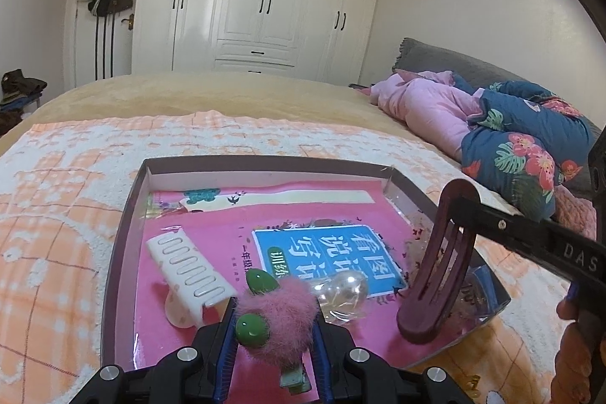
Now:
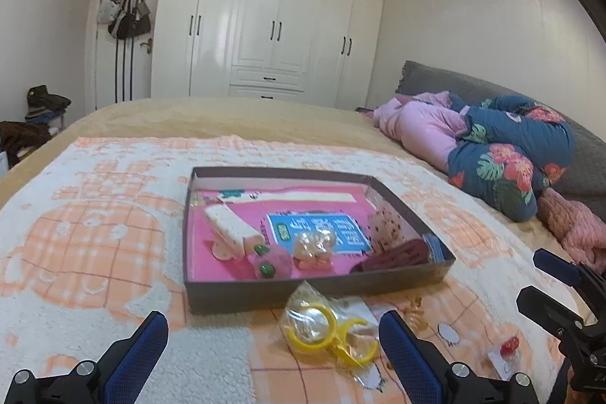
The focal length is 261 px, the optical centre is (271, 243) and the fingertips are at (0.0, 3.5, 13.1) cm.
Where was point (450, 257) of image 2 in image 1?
[503, 298]
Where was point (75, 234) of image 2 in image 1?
out of view
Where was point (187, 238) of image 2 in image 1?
[119, 287]
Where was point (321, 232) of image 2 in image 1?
[340, 268]
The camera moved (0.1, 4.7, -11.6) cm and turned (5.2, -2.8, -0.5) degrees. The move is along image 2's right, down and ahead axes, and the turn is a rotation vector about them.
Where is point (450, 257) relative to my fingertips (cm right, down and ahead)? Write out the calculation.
Match in image 1: (503, 298)
Lens distortion: too large to triangulate
Depth by eye ≈ 26.5 cm
Right of the camera ≈ 21.9 cm
Down from the camera ≈ 1.7 cm
From the fingertips = (right, down, depth) - fingertips = (21.9, 1.7, 26.5) - (0.0, 3.5, 13.1) = (21.9, -1.8, 13.4) cm
Between the fingers? no
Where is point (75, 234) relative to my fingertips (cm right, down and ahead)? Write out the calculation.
Match in image 1: out of view, so can't triangulate
Depth by eye ≈ 24.9 cm
Right of the camera ≈ -23.7 cm
Down from the camera ≈ -1.0 cm
From the fingertips = (right, down, depth) - fingertips = (-23.7, -1.0, 24.9) - (0.0, 3.5, 13.1) = (-23.7, -4.5, 11.8) cm
Between the fingers? no
